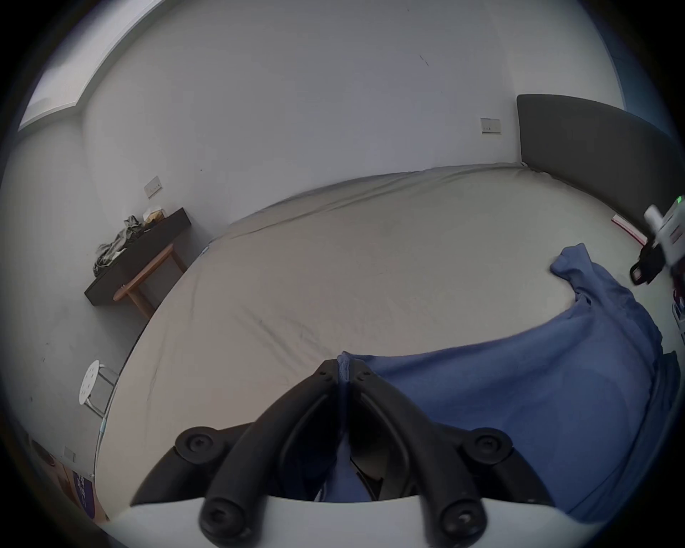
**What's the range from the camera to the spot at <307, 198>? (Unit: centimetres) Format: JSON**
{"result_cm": 97.5}

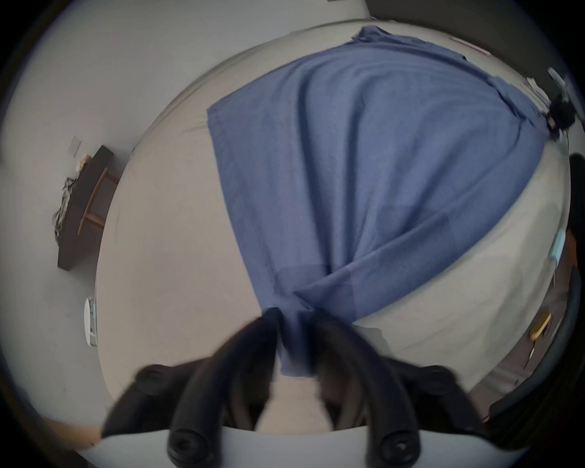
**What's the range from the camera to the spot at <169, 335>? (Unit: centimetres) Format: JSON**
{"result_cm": 14.2}

